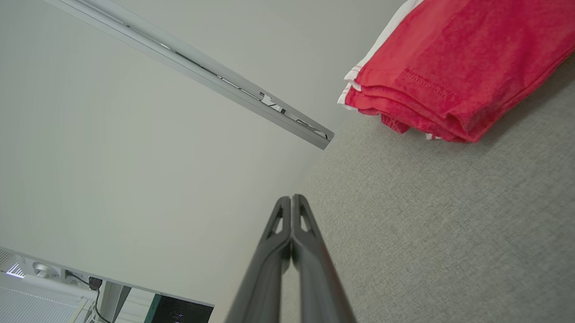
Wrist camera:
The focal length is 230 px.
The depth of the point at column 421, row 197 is 20.5 cm.
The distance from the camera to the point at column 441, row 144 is 21.3 cm.
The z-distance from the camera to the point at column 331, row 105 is 67.8 cm.
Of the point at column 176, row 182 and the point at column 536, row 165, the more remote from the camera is the point at column 176, row 182.
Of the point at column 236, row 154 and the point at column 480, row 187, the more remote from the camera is the point at column 236, row 154.
